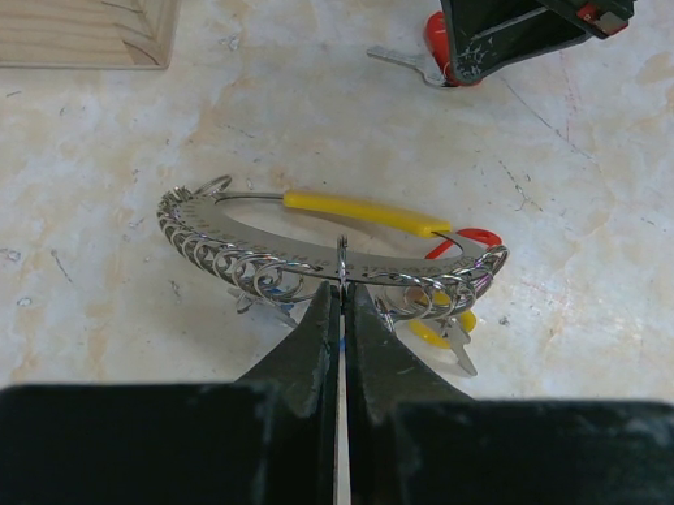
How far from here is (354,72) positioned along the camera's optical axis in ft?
0.881

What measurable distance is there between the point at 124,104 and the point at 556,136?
0.737 feet

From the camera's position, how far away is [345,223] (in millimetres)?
243

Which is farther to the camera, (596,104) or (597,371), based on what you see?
(596,104)

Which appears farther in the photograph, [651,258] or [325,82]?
[325,82]

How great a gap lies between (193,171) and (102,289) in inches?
2.76

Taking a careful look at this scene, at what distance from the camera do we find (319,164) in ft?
0.827

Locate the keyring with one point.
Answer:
(310, 245)

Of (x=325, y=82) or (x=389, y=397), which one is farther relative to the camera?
(x=325, y=82)

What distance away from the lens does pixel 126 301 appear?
231 mm

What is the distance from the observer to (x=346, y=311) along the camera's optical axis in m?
0.124

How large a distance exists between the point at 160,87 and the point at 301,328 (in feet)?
0.676

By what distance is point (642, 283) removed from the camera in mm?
233

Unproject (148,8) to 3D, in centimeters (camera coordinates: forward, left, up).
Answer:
(23.6, 8.9, 11.6)

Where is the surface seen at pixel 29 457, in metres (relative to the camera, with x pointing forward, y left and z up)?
(0.032, 0.019, -0.013)

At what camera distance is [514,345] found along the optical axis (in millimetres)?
225

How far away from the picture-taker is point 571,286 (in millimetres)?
233

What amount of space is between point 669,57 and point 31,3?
325mm

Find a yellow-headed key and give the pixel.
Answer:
(448, 323)
